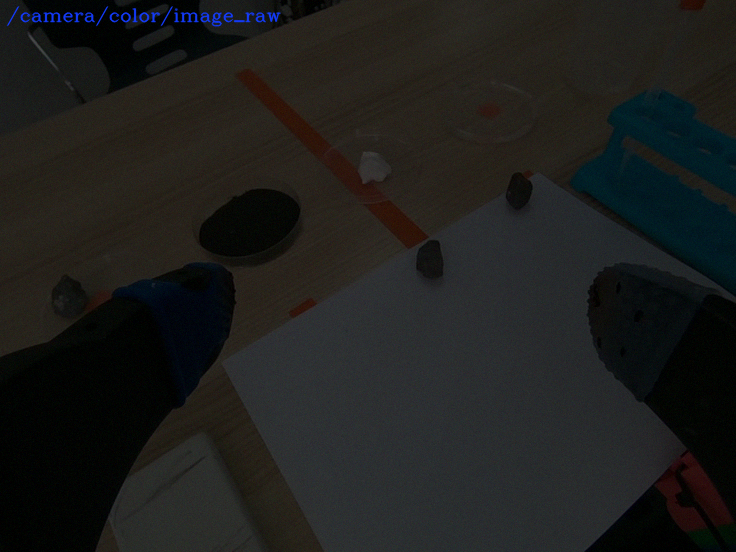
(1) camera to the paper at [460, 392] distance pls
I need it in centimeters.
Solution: 27.6 cm
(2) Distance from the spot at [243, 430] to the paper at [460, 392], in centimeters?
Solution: 13.4 cm
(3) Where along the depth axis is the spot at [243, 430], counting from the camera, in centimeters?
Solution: 27.2 cm
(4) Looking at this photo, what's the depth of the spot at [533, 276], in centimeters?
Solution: 32.2 cm
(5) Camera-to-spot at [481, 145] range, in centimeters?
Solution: 40.9 cm
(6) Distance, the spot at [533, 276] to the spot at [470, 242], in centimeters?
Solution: 5.3 cm
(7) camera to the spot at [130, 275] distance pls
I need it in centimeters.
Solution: 34.9 cm
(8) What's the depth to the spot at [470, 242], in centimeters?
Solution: 34.4 cm
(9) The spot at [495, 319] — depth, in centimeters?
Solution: 30.4 cm
